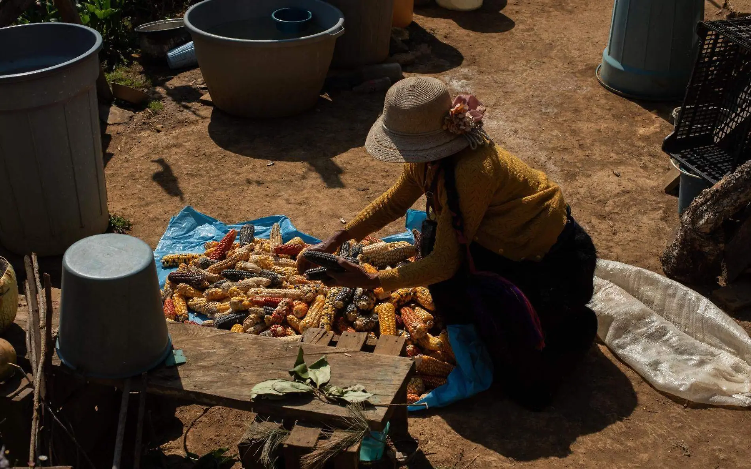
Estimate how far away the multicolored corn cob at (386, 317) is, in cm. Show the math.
Opposite edges: (384, 302), (386, 335)
Real size ≈ 20.1 cm
Apparent size = √((386 − 384)² + (335 − 302)²) = 33 px
Focal length ≈ 760 px
Distance = focal length × real size / apparent size = 760 × 20.1 / 33 = 462.9 cm
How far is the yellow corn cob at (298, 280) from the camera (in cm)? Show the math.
Opposite edges: (287, 282), (310, 281)
Real size ≈ 15.3 cm
Apparent size = √((310 − 287)² + (282 − 281)²) = 23 px
Distance = focal length × real size / apparent size = 760 × 15.3 / 23 = 505.6 cm
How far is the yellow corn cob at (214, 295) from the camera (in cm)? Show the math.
Opposite edges: (203, 294), (226, 294)
Real size ≈ 15.6 cm
Apparent size = 226 − 203 = 23 px
Distance = focal length × real size / apparent size = 760 × 15.6 / 23 = 515.5 cm
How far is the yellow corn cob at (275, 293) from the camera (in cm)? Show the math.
Opposite edges: (247, 291), (303, 294)
Real size ≈ 36.0 cm
Apparent size = √((303 − 247)² + (294 − 291)²) = 56 px
Distance = focal length × real size / apparent size = 760 × 36.0 / 56 = 488.6 cm
